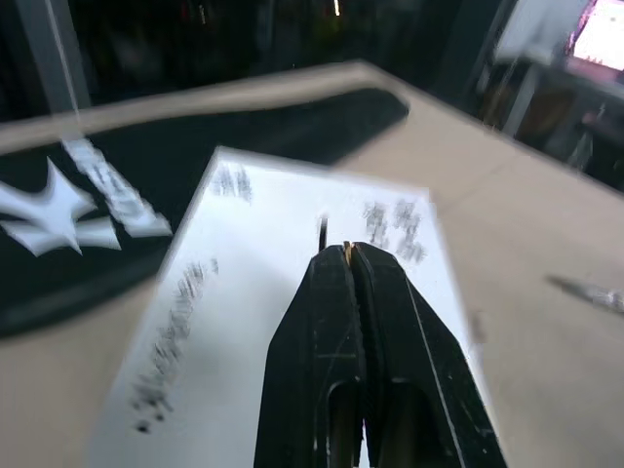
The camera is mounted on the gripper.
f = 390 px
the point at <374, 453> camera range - 6.3 centimetres
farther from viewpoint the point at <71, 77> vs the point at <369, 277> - the point at <71, 77>
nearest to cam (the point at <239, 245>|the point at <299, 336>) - the point at <299, 336>
